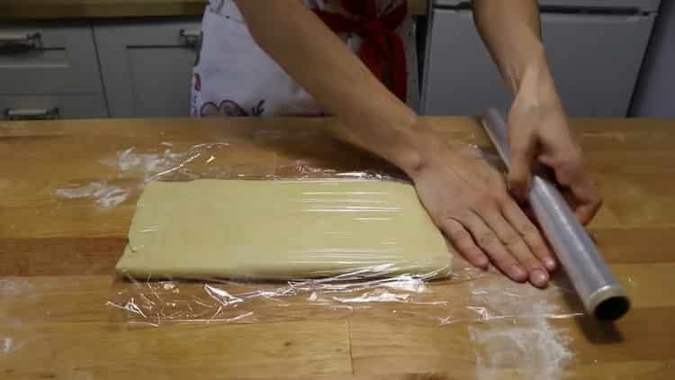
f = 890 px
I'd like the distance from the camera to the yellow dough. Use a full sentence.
The yellow dough lies at roughly 26.3 inches from the camera.

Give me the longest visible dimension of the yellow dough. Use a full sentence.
At full length, the yellow dough measures close to 9.3 inches.

